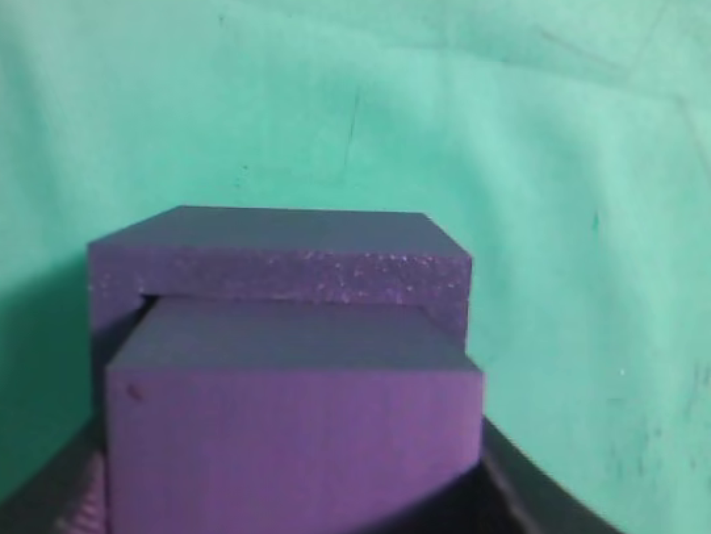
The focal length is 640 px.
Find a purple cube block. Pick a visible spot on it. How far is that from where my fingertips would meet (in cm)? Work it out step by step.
Where the fingertips would meet: pixel (287, 399), depth ≈ 12.1 cm
Purple cube block: pixel (274, 426), depth ≈ 8.6 cm
Forward = object depth − fingertip depth = 8.6 − 12.1 = -3.5 cm
Right of the fingertips ≈ -0.1 cm
Down from the fingertips ≈ -0.4 cm
Total distance = √(forward² + right² + down²) = √((-3.5)² + (-0.1)² + (-0.4)²) = 3.5 cm
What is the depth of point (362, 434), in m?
0.087
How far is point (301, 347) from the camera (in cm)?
9.5
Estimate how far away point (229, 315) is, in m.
0.112
